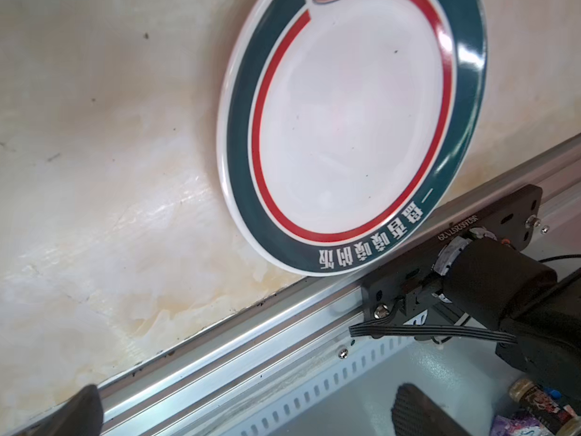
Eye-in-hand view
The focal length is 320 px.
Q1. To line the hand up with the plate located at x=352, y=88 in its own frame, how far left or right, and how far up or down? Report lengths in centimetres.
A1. It's 6.3 cm right and 6.8 cm up in the gripper's frame.

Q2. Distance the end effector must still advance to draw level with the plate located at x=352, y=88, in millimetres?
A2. 138 mm from the fingertips.

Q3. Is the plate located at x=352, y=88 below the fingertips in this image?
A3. No.

